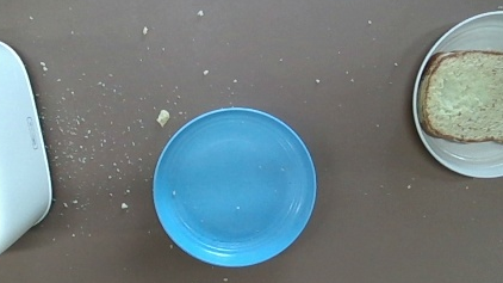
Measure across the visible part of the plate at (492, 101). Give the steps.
True span ≈ 19.9 cm
Opposite edges: (492, 12), (492, 177)
Span in pixels = 177 - 12 = 165 px
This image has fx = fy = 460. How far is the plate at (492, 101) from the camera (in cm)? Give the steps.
Distance = focal length × true span / span in pixels = 460 × 19.9 / 165 = 55.5 cm
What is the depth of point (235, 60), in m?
0.557
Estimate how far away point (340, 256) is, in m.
0.603
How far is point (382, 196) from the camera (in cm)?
59.0
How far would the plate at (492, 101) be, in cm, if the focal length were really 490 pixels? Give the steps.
Distance = focal length × true span / span in pixels = 490 × 19.9 / 165 = 59.1 cm
